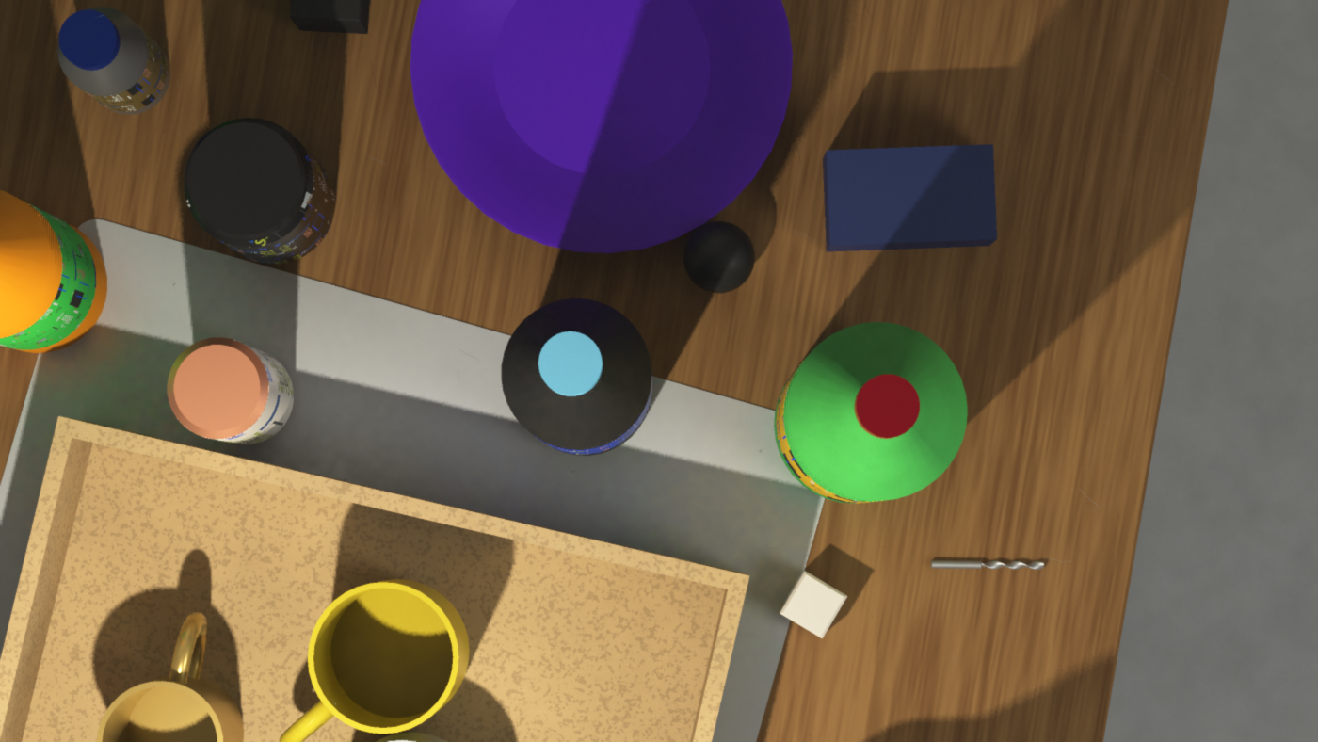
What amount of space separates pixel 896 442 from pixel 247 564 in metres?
0.446

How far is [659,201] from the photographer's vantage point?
198.5cm

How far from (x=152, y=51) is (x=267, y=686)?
0.356 meters

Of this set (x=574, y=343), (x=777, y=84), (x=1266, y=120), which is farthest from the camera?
(x=1266, y=120)

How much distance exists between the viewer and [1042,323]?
199.5 centimetres

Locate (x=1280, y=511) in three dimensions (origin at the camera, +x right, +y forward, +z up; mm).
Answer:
(508, 2927, -115)

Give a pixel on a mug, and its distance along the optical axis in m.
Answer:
[176, 701], 1.979 m

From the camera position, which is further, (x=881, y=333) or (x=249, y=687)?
(x=249, y=687)

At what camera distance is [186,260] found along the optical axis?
78.59 inches

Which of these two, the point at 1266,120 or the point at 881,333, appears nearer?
the point at 881,333

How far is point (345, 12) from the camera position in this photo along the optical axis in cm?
194.9

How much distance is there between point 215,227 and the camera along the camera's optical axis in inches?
72.83

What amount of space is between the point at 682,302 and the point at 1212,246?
104.0cm

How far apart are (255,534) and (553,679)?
0.603 feet

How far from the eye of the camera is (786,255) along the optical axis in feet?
6.551

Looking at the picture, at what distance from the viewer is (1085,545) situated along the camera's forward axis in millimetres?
1990

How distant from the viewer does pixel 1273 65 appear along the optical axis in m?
2.942

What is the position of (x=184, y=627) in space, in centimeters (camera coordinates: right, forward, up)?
(-25.4, 191.2, -13.7)
